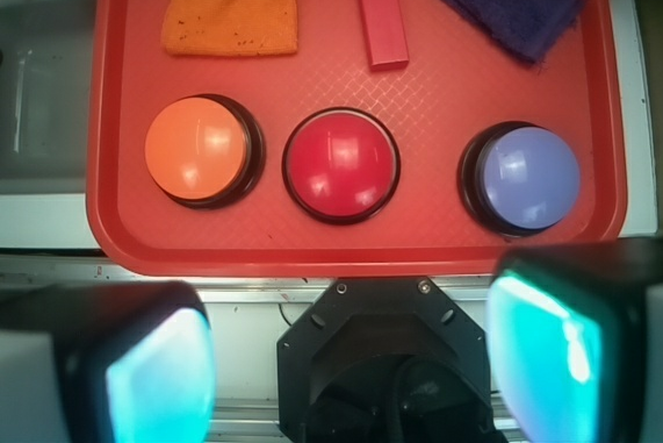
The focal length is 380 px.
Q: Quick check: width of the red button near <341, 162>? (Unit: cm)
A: roughly 7.8cm
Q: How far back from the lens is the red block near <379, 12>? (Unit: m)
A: roughly 0.283m
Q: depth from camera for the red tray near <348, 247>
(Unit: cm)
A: roughly 28.4cm
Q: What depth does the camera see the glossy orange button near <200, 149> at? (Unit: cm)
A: roughly 25.7cm
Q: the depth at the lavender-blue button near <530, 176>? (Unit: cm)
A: roughly 25.8cm
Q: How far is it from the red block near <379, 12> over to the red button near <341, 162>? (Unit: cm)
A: roughly 11.8cm
